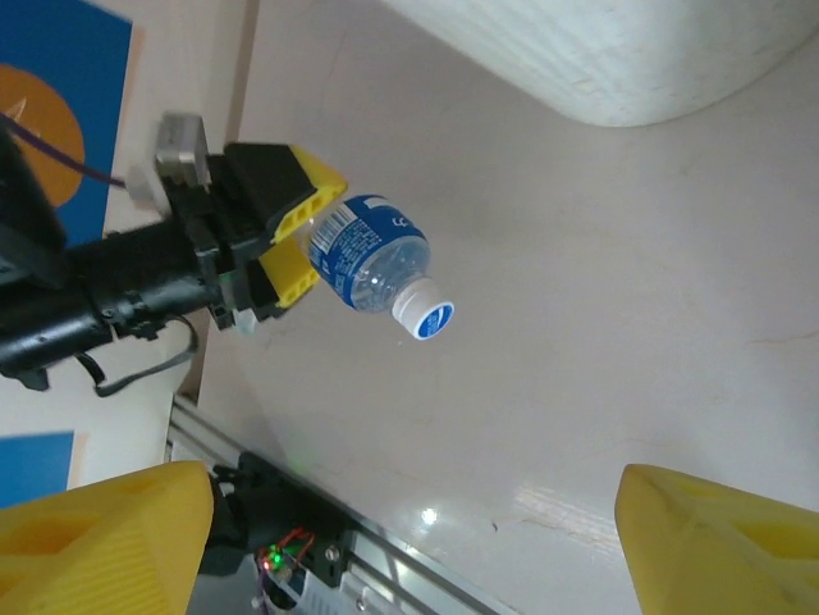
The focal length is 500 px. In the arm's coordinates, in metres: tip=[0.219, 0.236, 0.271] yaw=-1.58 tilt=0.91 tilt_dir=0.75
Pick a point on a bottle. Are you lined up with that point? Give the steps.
Bottle: pixel (371, 263)
Spot straight below the gripper: (712, 415)
Error right in the picture ~ -0.135 m
Error up in the picture ~ 0.084 m
Picture right, in the arm's axes = (cos(yaw), sin(yaw)) = (cos(-1.58), sin(-1.58)) = (-0.009, -1.000)
Picture up, in the arm's axes = (-sin(yaw), cos(yaw)) = (1.000, -0.009)
Move = error right * picture right + error up * picture up = -0.135 * (-0.009, -1.000) + 0.084 * (1.000, -0.009) = (0.085, 0.134) m
New position = tip + move = (0.219, 0.236) + (0.085, 0.134) = (0.304, 0.370) m
Length of the move = sqrt(0.085**2 + 0.134**2) = 0.159 m
Lined up (within 0.02 m)? 0.159 >= 0.02, so no
